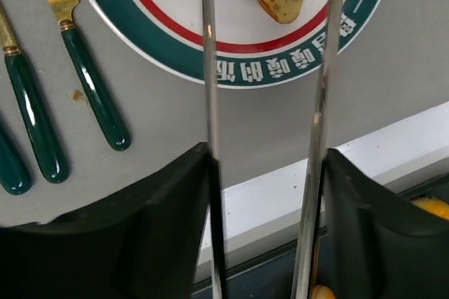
The dark green handle at [65, 24] is the target; the vertical direction the matching gold fork at [19, 99] needs to travel in the image is up.
The horizontal direction the grey rectangular placemat at [430, 43] must move in the image to reach the matching gold fork at [19, 99] is left.
Best lateral move for the gripper to line up with the dark green handle at [65, 24]: left.
Looking at the image, the grey rectangular placemat at [430, 43] is positioned relative to the matching gold fork at [19, 99] in this vertical direction: up.
